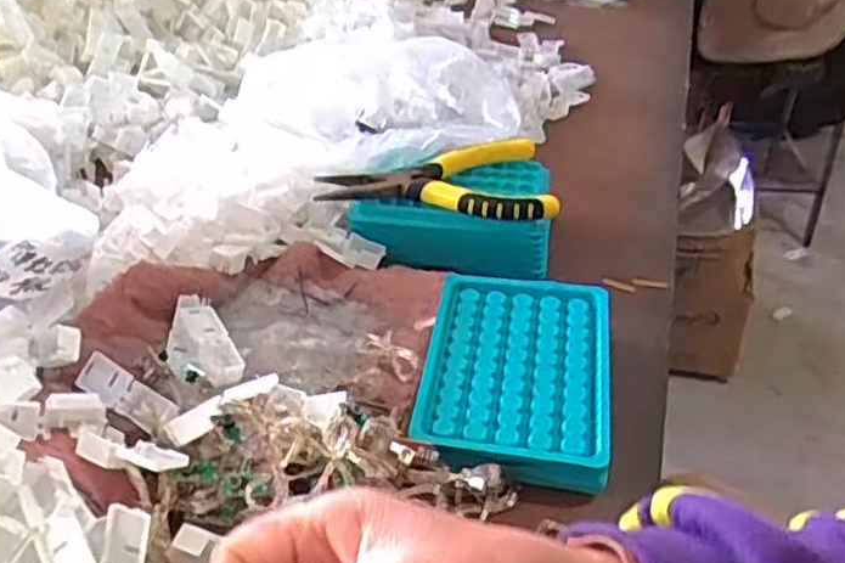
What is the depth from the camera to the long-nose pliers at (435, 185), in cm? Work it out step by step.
Edge pixels: (314, 198), (558, 198)
Real size parallel to the image plane ≈ 16.7 cm
Size in pixels = 558 - 314 = 244 px
Focal length ≈ 830 px
Depth = focal length × real size / size in pixels = 830 × 16.7 / 244 = 56.8 cm
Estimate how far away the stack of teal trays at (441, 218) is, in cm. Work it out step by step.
Edge pixels: (350, 204), (552, 221)
Real size parallel to the image plane ≈ 14.1 cm
Size in pixels = √((552 - 350)² + (221 - 204)²) = 203 px
Depth = focal length × real size / size in pixels = 830 × 14.1 / 203 = 57.7 cm
